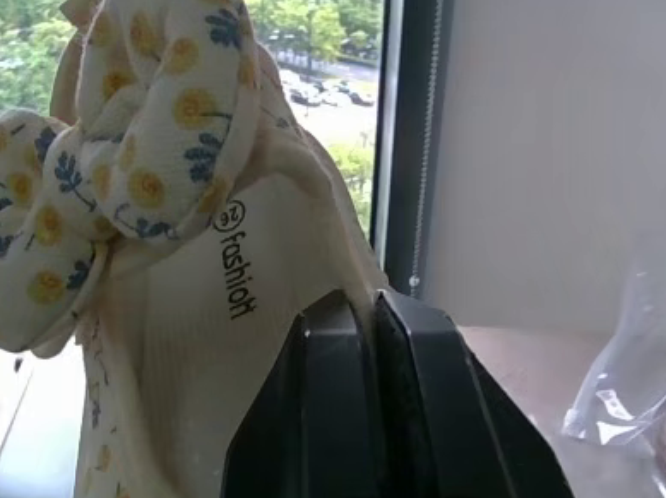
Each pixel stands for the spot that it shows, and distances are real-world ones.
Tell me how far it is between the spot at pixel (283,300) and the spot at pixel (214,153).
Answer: Approximately 3.2 centimetres
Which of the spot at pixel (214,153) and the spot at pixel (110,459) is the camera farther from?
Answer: The spot at pixel (110,459)
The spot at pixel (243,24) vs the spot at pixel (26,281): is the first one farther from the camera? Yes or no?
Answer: No
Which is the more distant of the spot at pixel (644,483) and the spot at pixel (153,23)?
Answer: The spot at pixel (644,483)
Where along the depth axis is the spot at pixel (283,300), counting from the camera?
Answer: Approximately 11.7 centimetres
